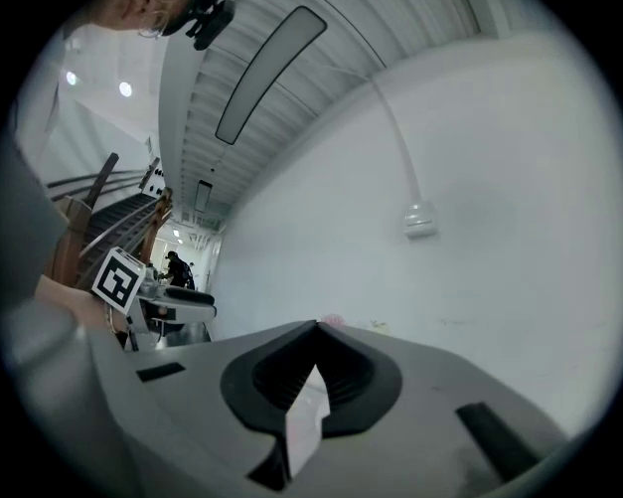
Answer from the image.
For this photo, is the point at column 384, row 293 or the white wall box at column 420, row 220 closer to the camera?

the white wall box at column 420, row 220

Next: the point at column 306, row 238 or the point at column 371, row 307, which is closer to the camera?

the point at column 371, row 307

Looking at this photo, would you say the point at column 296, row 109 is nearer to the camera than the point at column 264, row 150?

yes

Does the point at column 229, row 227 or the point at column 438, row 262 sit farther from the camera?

the point at column 229, row 227

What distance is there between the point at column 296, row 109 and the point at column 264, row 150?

67.9cm

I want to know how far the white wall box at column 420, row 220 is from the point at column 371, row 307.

28.6cm

